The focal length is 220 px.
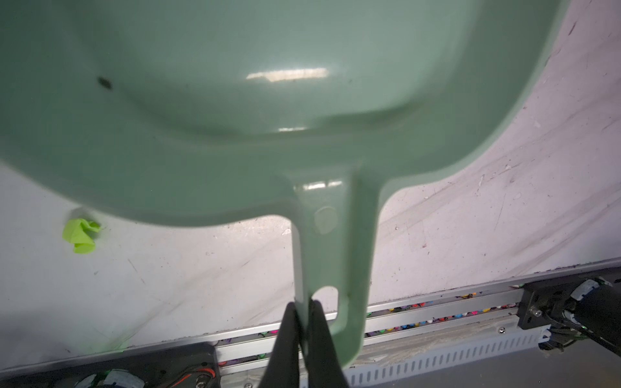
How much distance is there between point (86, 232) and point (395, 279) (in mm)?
297

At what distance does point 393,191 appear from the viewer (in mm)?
67

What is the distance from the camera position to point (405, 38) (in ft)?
0.24

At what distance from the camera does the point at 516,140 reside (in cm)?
22.7

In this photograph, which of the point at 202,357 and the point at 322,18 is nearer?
the point at 322,18

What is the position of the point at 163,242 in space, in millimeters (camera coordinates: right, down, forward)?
(-123, 41, 191)

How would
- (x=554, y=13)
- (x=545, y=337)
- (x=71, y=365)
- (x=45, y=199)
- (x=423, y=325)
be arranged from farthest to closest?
(x=545, y=337) → (x=423, y=325) → (x=71, y=365) → (x=45, y=199) → (x=554, y=13)

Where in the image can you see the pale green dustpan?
[235,101]

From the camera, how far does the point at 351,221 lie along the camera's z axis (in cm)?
7.3

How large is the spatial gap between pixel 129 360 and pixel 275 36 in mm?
287

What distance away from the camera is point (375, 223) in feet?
0.23

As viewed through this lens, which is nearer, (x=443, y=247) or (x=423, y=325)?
(x=443, y=247)

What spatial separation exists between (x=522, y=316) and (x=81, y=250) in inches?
20.37

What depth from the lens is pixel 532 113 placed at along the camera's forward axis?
8.70 inches

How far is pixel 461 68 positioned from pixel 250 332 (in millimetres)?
271

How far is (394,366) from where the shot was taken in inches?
11.65

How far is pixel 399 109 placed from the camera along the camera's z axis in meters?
0.08

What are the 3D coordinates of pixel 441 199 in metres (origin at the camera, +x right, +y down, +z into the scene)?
(0.144, 0.008, 0.231)
